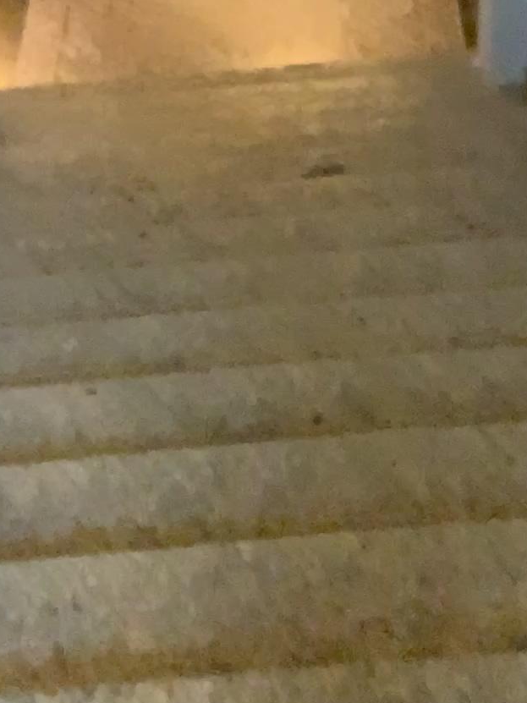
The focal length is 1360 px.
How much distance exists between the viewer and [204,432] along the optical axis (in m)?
2.97

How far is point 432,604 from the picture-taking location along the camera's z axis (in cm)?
232

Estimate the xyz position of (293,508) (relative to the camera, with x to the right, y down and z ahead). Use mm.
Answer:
(58, 299, 2647)

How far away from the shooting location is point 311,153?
4808 millimetres

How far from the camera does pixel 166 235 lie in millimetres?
4130

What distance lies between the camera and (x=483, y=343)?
3254 mm

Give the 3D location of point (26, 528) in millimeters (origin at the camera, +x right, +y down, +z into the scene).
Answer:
(-452, 334, 2679)

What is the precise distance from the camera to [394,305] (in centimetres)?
351

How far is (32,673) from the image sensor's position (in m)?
2.26

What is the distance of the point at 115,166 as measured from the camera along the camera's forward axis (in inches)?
190

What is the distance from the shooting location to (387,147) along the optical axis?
15.8 ft
